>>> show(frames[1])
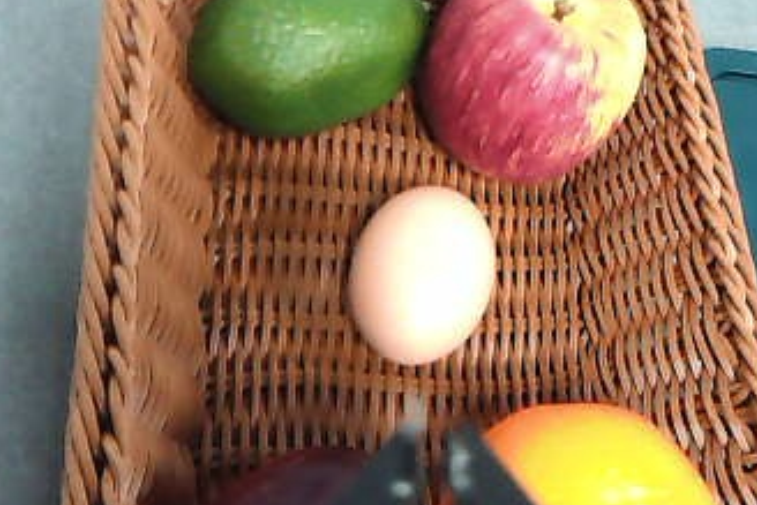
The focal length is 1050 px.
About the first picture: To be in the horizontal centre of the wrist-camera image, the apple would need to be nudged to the left.
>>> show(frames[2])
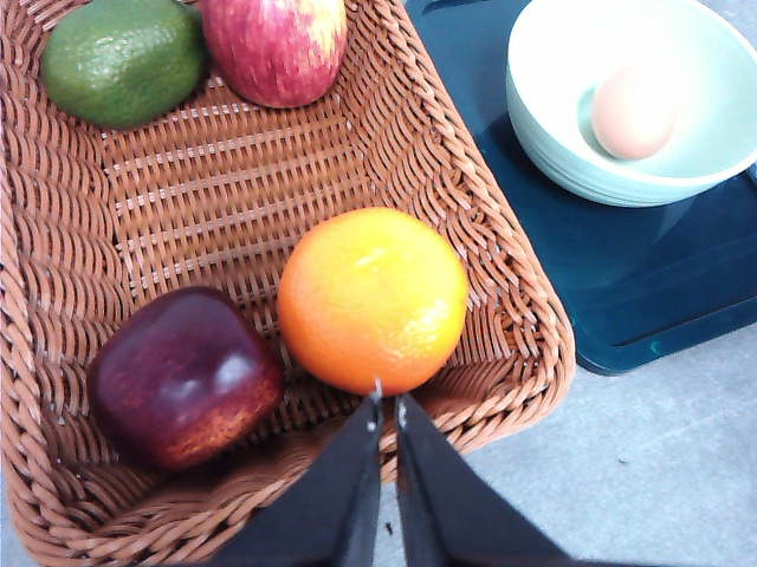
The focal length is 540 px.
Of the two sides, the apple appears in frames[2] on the left.
